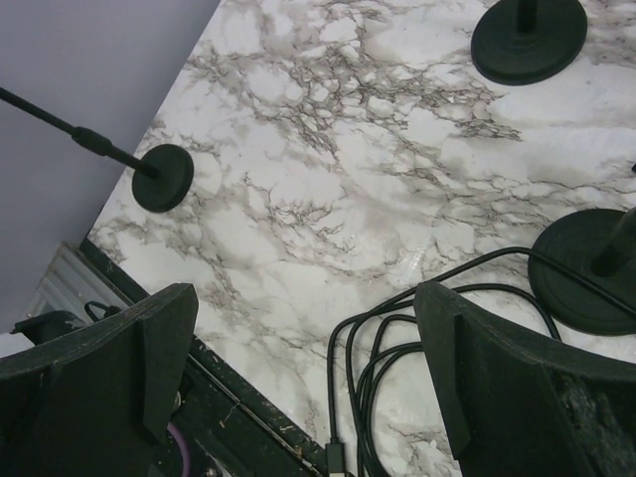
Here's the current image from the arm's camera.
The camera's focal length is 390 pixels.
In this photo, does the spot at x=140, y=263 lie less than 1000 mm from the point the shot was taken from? Yes.
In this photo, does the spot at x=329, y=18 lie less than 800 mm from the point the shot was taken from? Yes.
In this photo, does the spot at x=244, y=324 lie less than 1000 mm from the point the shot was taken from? Yes.
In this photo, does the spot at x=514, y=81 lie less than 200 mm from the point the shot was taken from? No.
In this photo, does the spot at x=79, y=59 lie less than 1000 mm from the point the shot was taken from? Yes.
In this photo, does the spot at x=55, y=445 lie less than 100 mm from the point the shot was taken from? Yes.
